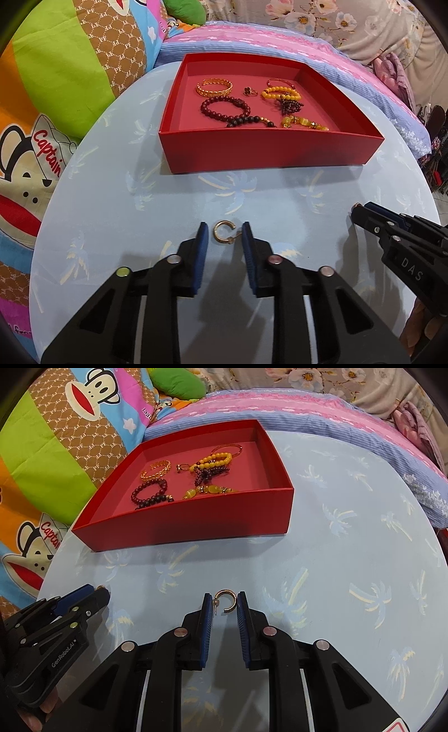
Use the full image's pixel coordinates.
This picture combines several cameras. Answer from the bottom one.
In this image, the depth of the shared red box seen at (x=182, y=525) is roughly 5.7in.
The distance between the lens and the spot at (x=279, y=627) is 4.4in.
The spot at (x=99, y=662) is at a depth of 4.4in.
